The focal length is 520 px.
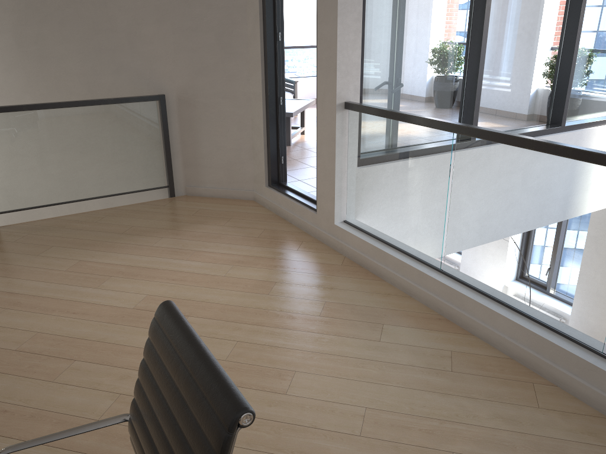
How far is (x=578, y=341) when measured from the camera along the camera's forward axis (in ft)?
8.07

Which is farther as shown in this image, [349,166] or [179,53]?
[179,53]

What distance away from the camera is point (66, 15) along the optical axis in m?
4.94

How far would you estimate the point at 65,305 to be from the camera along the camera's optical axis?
324 centimetres

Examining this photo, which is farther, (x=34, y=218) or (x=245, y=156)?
(x=34, y=218)

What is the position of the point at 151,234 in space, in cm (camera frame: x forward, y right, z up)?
(432, -125, -6)

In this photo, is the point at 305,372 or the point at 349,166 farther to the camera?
the point at 349,166

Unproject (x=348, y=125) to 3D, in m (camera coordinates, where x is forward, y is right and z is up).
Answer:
(3.74, 0.32, 0.73)

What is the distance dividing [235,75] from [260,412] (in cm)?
329

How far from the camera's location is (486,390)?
2.46 m

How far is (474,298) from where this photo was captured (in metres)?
2.88

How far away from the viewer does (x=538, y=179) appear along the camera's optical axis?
2.48 m

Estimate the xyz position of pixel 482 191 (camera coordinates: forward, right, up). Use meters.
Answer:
(2.79, 0.95, 0.19)

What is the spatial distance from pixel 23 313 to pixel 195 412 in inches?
103

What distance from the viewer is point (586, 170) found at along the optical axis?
227 centimetres

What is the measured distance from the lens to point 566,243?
2416 millimetres

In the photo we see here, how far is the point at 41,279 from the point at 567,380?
127 inches

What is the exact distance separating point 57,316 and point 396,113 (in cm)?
238

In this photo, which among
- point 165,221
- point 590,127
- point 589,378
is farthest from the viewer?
point 590,127

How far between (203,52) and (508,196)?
319 cm

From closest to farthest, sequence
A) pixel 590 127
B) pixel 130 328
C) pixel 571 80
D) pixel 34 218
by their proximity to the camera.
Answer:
1. pixel 130 328
2. pixel 571 80
3. pixel 590 127
4. pixel 34 218

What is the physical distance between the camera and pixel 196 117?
4.98 metres

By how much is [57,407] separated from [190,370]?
1671mm
